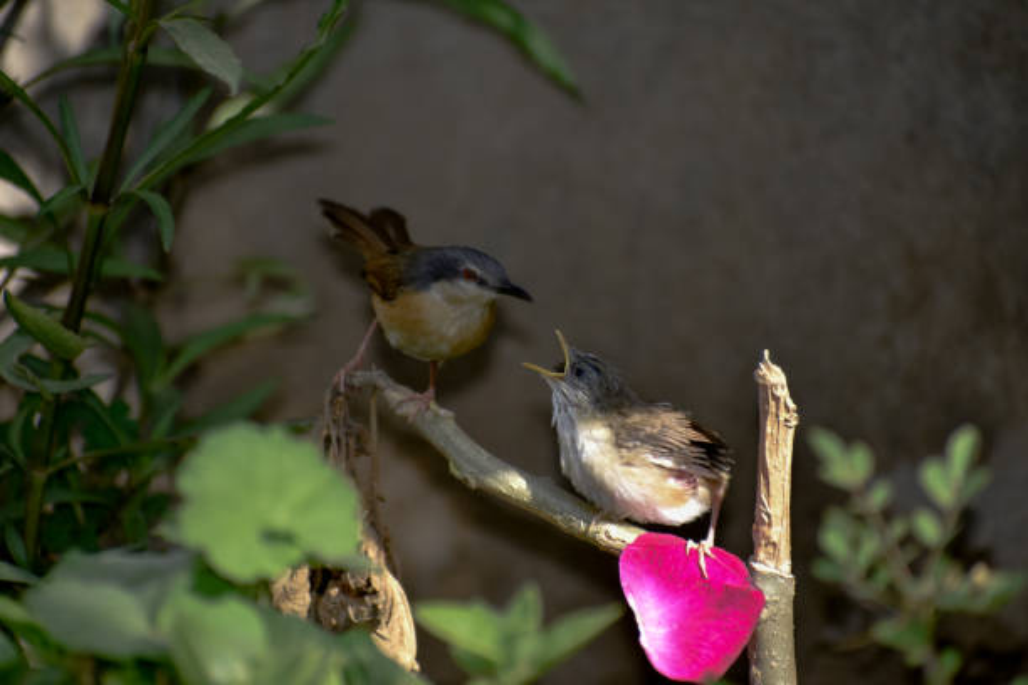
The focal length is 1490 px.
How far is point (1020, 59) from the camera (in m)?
0.835
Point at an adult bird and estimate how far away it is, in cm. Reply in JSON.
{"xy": [422, 289], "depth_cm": 70.1}
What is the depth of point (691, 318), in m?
0.809
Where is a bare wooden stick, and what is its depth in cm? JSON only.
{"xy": [501, 470], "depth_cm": 54.5}
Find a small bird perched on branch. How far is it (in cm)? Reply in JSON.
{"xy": [634, 447], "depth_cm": 58.0}
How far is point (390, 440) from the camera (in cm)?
85.0
